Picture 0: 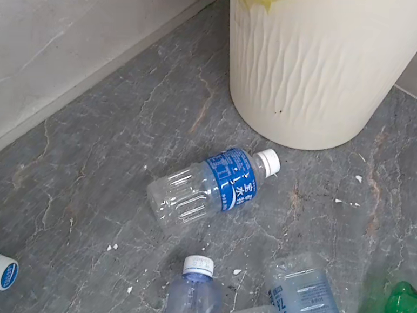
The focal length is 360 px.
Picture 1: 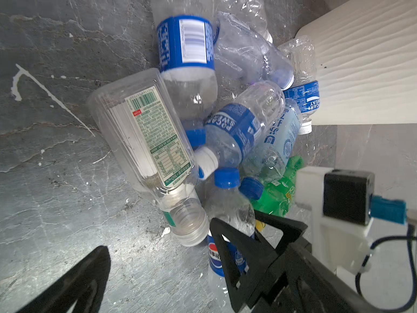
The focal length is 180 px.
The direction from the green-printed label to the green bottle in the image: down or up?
down
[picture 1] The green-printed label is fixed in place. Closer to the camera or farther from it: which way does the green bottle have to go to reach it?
closer
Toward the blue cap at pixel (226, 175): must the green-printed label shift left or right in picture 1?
right
